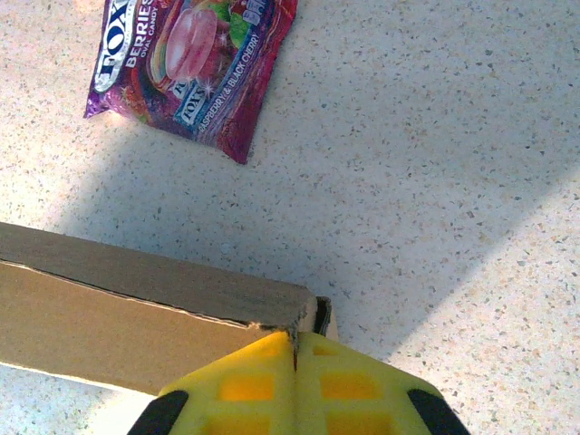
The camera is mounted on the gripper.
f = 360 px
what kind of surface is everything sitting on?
it's a pale, speckled surface that looks like stone or terrazzo.

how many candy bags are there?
just one

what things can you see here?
a candy bag, a cardboard box and yellow gripper fingers

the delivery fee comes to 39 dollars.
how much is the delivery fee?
the delivery fee is 39 dollars.

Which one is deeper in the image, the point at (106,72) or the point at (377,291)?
point at (106,72)

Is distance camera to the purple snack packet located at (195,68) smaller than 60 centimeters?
Yes

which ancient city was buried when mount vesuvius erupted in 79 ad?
pompeii

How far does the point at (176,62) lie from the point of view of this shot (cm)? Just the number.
24

